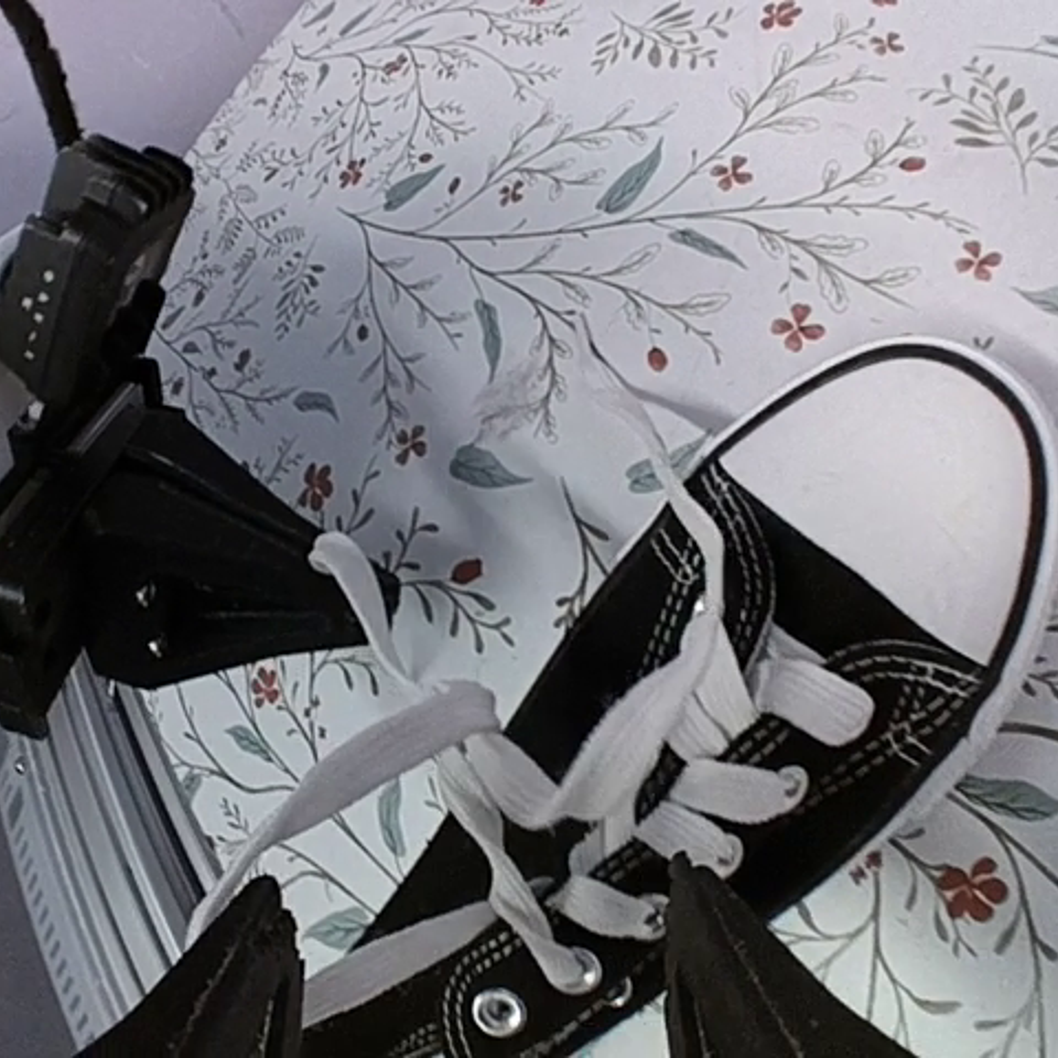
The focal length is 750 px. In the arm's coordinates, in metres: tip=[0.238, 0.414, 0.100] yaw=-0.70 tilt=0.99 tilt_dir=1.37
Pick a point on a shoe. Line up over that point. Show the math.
Shoe: at (803, 651)
Where the gripper would land: (606, 881)
Error right in the image ≈ 0.037 m
Error up in the image ≈ 0.038 m
Image right, in the arm's axes = (cos(yaw), sin(yaw)) = (cos(-0.70), sin(-0.70)) = (0.765, -0.644)
Image up, in the arm's axes = (-sin(yaw), cos(yaw)) = (0.644, 0.765)
Move = error right × image right + error up × image up = 0.037 × (0.765, -0.644) + 0.038 × (0.644, 0.765) = (0.053, 0.005) m
Target = tip + move = (0.238, 0.414) + (0.053, 0.005) = (0.291, 0.419) m
Length of the move = √(0.053² + 0.005²) = 0.053 m
Lined up already (within 0.02 m)? 0.053 ≥ 0.02, so no
